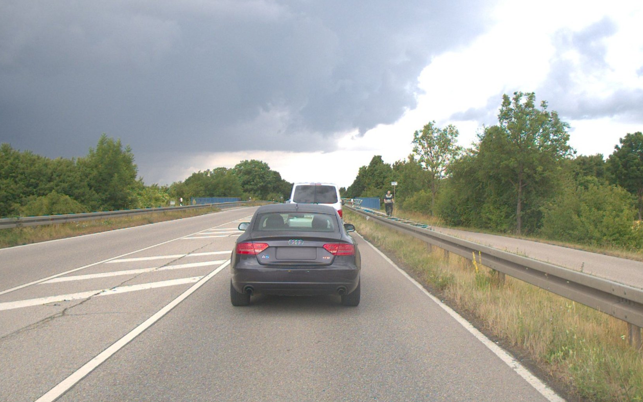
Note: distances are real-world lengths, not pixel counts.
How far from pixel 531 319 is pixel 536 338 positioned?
44 centimetres

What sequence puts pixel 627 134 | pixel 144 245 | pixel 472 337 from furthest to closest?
1. pixel 627 134
2. pixel 144 245
3. pixel 472 337

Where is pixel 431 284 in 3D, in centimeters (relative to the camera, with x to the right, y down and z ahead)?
(193, 139, 1106)

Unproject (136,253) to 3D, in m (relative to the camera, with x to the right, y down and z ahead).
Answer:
(-4.97, 1.34, 17.05)

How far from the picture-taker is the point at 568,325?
20.4 ft

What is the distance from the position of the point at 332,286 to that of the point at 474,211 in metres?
24.8

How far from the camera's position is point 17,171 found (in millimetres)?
38167

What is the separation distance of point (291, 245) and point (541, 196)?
21.6m

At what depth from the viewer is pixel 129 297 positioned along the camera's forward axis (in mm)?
9560

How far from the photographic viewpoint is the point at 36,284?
11.0 m

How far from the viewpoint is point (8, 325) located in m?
7.48

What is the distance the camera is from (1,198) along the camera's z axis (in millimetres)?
36634

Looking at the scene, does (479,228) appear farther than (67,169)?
No

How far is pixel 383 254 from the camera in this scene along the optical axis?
682 inches

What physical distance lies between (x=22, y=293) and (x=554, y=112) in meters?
22.8

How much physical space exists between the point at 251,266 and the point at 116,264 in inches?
286

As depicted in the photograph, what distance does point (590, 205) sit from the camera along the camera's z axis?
23429 millimetres

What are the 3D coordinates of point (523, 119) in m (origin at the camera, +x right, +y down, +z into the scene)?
(8.36, -3.22, 26.01)

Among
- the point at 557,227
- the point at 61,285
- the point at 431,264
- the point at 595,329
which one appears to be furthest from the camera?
the point at 557,227

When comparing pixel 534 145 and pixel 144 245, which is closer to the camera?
pixel 144 245

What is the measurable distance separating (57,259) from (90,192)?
24885 mm

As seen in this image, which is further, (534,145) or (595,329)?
(534,145)

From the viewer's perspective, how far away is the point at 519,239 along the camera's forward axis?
23.8 meters
